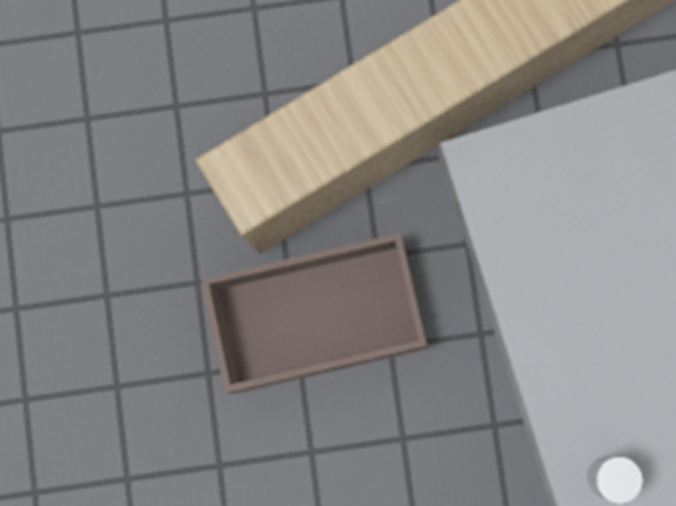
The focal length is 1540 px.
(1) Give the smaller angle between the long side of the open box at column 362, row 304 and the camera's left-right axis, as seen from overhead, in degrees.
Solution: 13 deg
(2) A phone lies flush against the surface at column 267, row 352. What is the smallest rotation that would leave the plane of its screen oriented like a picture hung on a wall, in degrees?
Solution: 90 deg
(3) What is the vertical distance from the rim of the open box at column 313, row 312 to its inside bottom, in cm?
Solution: 2cm
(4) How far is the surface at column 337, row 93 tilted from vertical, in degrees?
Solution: 90 deg
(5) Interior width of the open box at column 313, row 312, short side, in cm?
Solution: 3cm
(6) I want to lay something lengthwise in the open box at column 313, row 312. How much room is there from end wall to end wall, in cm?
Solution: 6cm
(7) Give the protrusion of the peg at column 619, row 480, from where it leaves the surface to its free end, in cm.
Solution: 3cm
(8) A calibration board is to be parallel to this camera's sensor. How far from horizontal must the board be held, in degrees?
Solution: 8 deg
